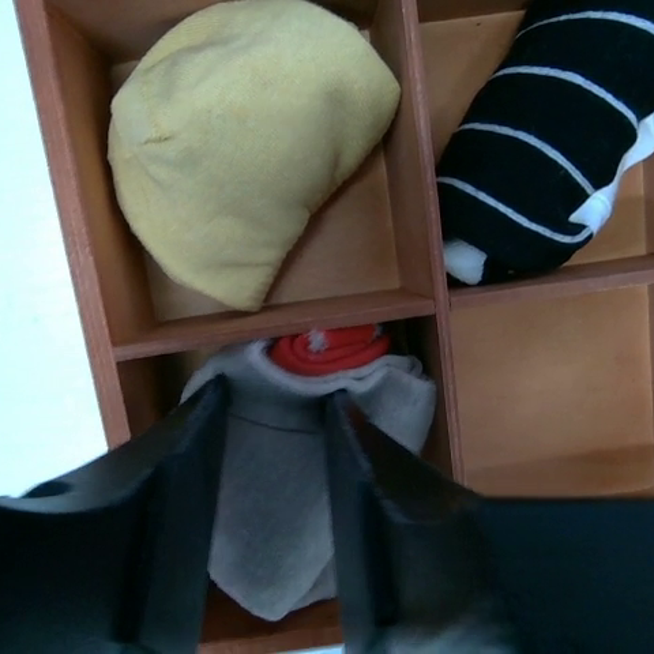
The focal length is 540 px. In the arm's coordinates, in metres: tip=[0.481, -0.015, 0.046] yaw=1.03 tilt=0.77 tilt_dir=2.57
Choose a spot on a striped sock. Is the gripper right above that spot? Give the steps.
Striped sock: at (568, 112)
Spot straight below the gripper: (275, 393)
Offset right in the picture ≈ 0.070 m
Offset up in the picture ≈ 0.072 m
Picture right, in the arm's axes = (cos(yaw), sin(yaw)) = (cos(1.03), sin(1.03)) = (0.515, 0.857)
Picture up, in the arm's axes = (-sin(yaw), cos(yaw)) = (-0.857, 0.515)
Move = offset right * picture right + offset up * picture up = 0.070 * (0.515, 0.857) + 0.072 * (-0.857, 0.515) = (-0.026, 0.097) m
New position = tip + move = (0.481, -0.015) + (-0.026, 0.097) = (0.455, 0.082) m
Length of the move = sqrt((-0.026)^2 + 0.097^2) = 0.100 m
Lined up (within 0.02 m)? 0.100 >= 0.02, so no
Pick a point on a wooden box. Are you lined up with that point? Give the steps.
Wooden box: at (585, 378)
Spot straight below the gripper: (275, 393)
Offset right in the picture ≈ 0.106 m
Offset up in the picture ≈ -0.002 m
Picture right, in the arm's axes = (cos(yaw), sin(yaw)) = (cos(1.03), sin(1.03)) = (0.515, 0.857)
Picture up, in the arm's axes = (-sin(yaw), cos(yaw)) = (-0.857, 0.515)
Move = offset right * picture right + offset up * picture up = 0.106 * (0.515, 0.857) + (-0.002) * (-0.857, 0.515) = (0.056, 0.090) m
New position = tip + move = (0.481, -0.015) + (0.056, 0.090) = (0.537, 0.075) m
Length of the move = sqrt(0.056^2 + 0.090^2) = 0.106 m
Lined up (within 0.02 m)? 0.106 >= 0.02, so no
